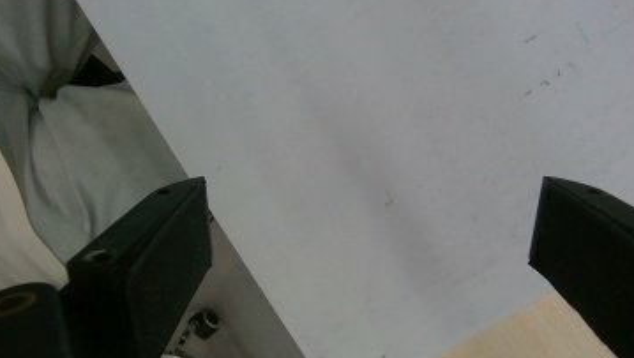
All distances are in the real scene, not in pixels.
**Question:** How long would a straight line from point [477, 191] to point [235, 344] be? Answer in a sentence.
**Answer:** My estimate is 0.877 metres.

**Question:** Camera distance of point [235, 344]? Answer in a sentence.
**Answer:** The depth is 0.951 metres.

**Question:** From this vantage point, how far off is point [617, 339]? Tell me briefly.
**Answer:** About 0.068 metres from the camera.

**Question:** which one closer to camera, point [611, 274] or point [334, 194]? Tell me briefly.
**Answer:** Going with point [611, 274].

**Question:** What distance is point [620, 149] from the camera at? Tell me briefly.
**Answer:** Roughly 0.217 metres from the viewpoint.

